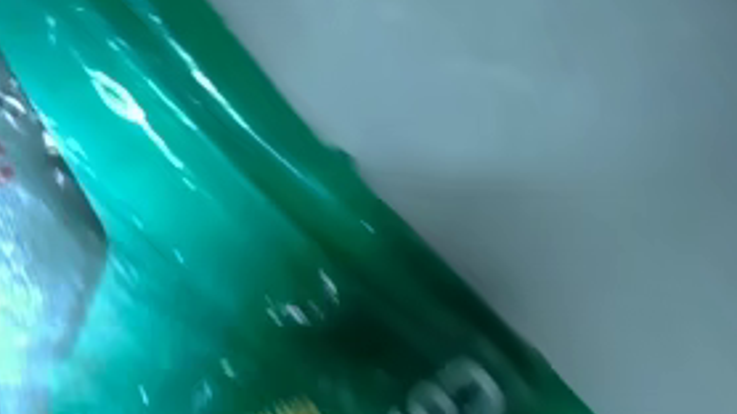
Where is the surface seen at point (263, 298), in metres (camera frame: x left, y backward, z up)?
(0.016, -0.133, -0.014)

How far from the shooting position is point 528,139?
143mm

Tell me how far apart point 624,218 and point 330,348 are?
5.7cm

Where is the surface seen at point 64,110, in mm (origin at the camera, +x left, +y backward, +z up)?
(41, -117, 13)

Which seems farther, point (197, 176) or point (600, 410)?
point (600, 410)

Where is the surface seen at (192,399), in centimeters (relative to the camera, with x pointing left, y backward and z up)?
(2.9, -13.8, -3.1)

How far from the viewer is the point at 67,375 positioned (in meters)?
0.13

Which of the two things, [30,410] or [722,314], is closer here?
[30,410]

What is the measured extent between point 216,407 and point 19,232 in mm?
41

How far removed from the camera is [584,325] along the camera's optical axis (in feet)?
0.52

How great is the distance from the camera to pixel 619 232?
153mm

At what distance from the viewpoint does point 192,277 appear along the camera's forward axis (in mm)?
130

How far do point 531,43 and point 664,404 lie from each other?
0.262ft

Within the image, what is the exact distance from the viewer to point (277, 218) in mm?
129

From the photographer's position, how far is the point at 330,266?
0.13m

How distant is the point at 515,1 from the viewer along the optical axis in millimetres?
132

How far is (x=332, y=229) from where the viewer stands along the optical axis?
0.431ft

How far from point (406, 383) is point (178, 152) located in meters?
0.05

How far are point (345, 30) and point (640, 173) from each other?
5.7 centimetres

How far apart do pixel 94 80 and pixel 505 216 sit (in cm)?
7.0

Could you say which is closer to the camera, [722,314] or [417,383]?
[417,383]
